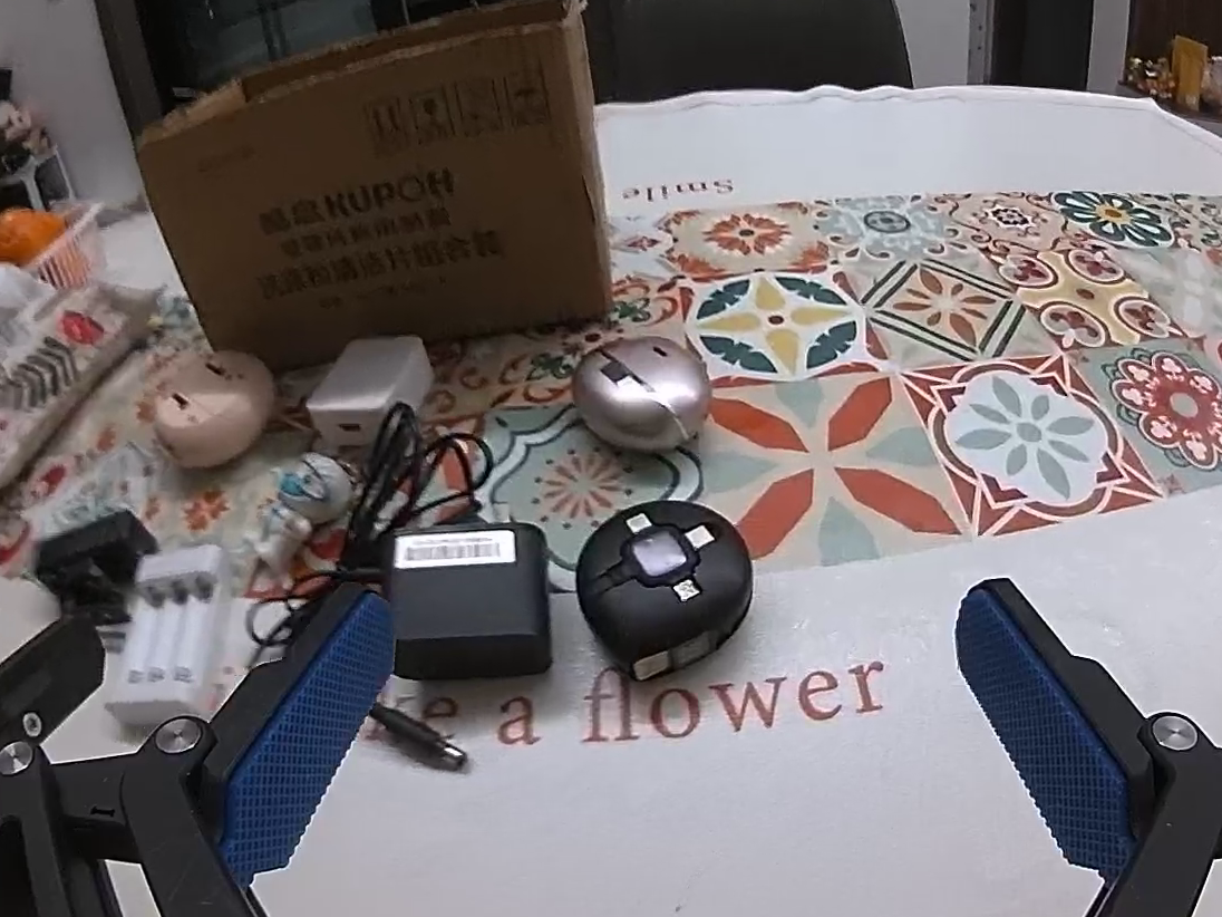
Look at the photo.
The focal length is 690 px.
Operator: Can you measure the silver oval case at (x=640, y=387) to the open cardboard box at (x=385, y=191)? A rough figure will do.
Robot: about 15 centimeters
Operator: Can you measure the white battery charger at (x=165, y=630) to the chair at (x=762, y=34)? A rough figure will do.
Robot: about 85 centimeters
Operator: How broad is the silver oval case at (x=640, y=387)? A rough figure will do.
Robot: about 5 centimeters
